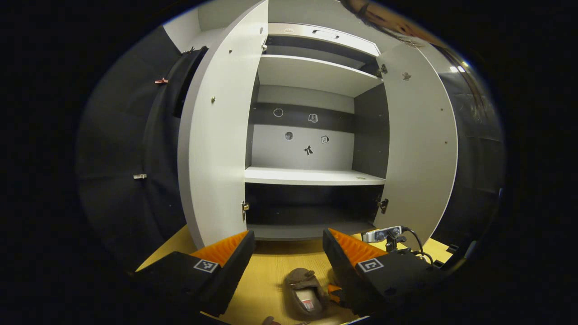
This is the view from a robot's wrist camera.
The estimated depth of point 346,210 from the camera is 582 millimeters.
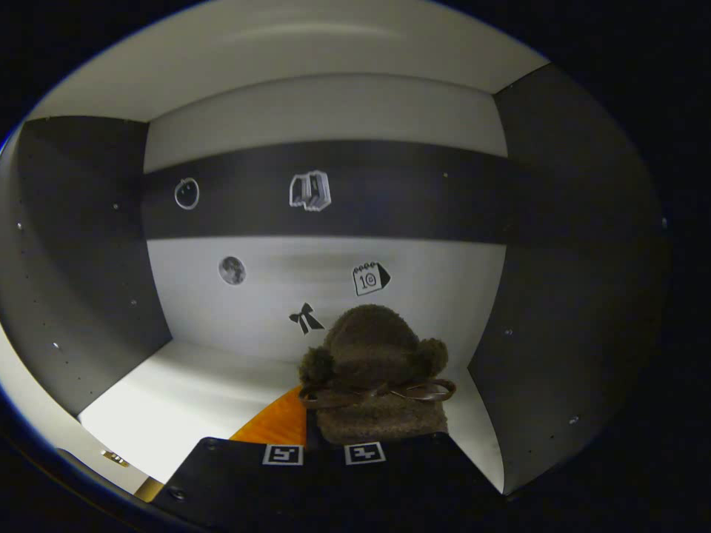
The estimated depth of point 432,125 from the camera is 216 millimeters.
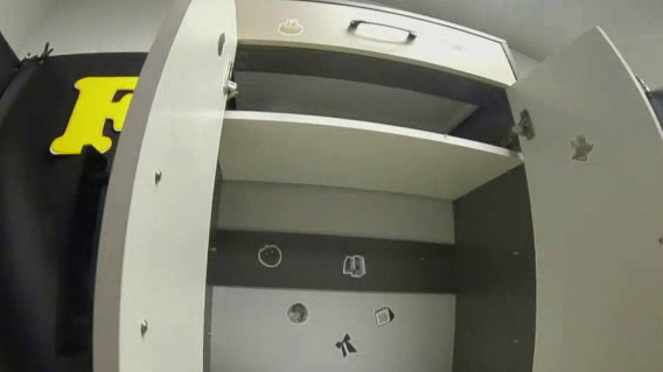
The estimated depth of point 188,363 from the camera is 284 millimeters.
